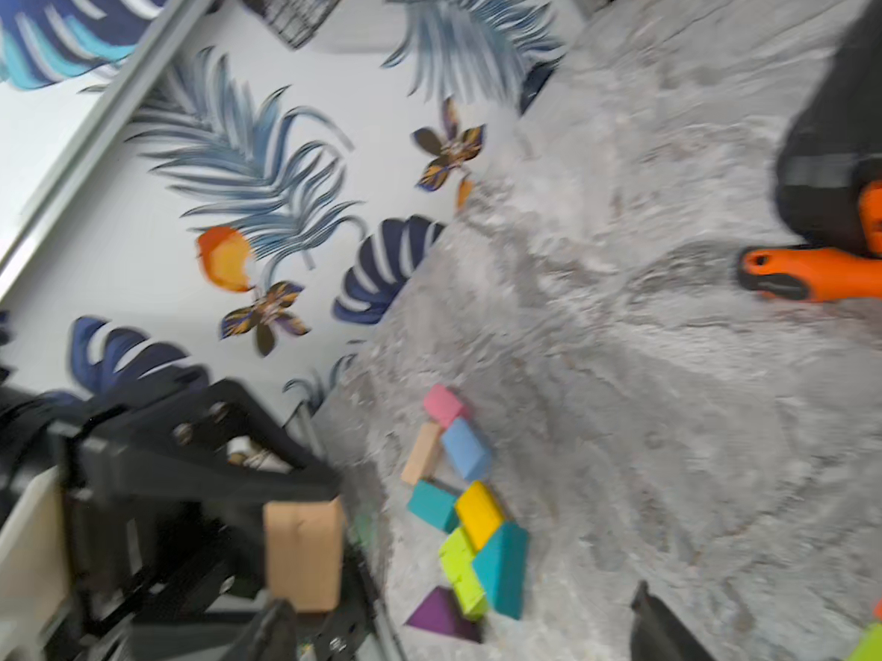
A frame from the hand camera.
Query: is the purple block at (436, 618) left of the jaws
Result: yes
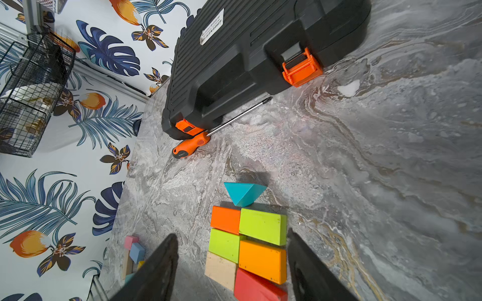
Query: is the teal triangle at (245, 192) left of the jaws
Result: no
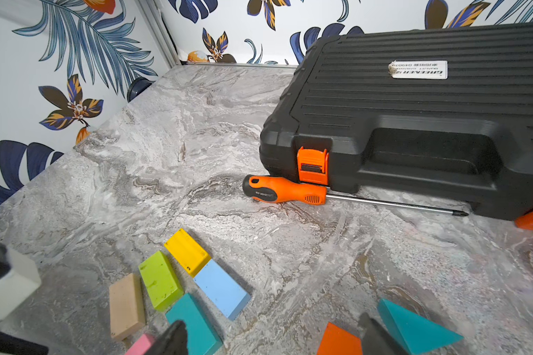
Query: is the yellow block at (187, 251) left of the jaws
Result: yes
